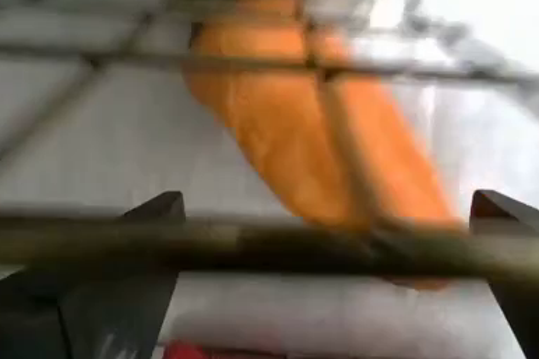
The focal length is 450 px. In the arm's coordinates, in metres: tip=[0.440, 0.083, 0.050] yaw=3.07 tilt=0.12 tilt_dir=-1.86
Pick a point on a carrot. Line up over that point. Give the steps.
Carrot: pixel (314, 133)
Spot straight below the gripper: (320, 183)
Error right in the image ≈ -0.002 m
Error up in the image ≈ 0.014 m
Image right, in the arm's axes = (cos(yaw), sin(yaw)) = (cos(3.07), sin(3.07)) = (-0.997, 0.072)
Image up, in the arm's axes = (-sin(yaw), cos(yaw)) = (-0.072, -0.997)
Move = error right × image right + error up × image up = -0.002 × (-0.997, 0.072) + 0.014 × (-0.072, -0.997) = (0.001, -0.014) m
Target = tip + move = (0.440, 0.083) + (0.001, -0.014) = (0.441, 0.069) m
Distance to move = √(0.001² + (-0.014)²) = 0.014 m
Already lined up (within 0.02 m)? 0.014 < 0.02, so yes
